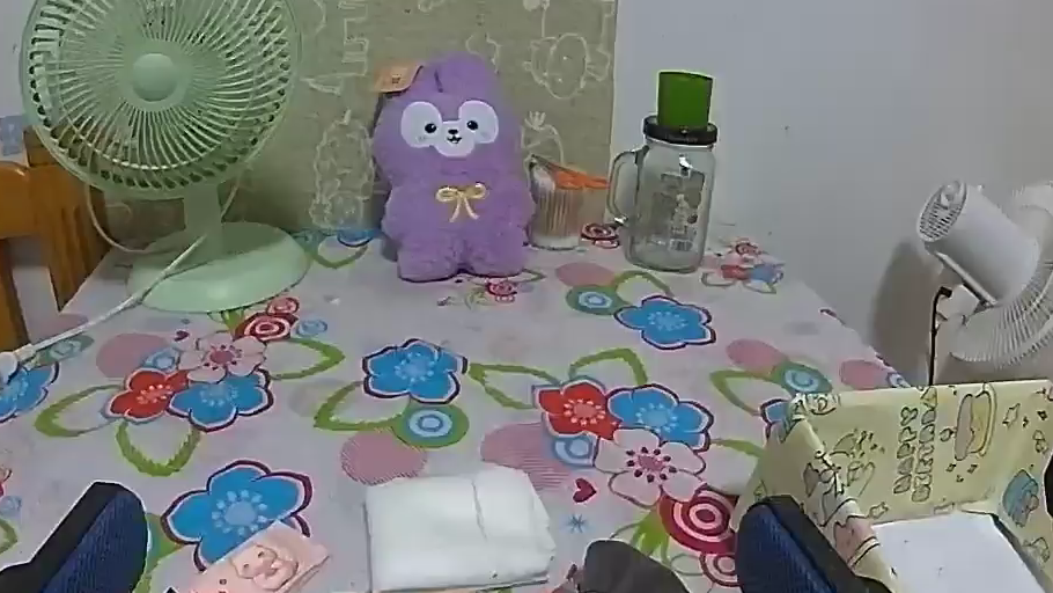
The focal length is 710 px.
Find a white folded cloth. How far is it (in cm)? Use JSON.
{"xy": [459, 526], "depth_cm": 33.7}
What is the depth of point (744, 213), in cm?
80.3
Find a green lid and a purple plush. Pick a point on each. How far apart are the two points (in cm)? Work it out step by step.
Green lid: pixel (686, 101), depth ≈ 60.6 cm
Purple plush: pixel (454, 173), depth ≈ 63.0 cm
Gap in the image plane ≈ 22.2 cm
Depth gap = 63.0 - 60.6 = 2.4 cm
Distance = √(gap in the image plane² + depth gap²) = √(22.2² + 2.4²) = 22.3 cm
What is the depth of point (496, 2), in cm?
68.4
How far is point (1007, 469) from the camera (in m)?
0.31
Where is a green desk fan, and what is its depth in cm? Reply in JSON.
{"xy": [156, 92], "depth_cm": 46.3}
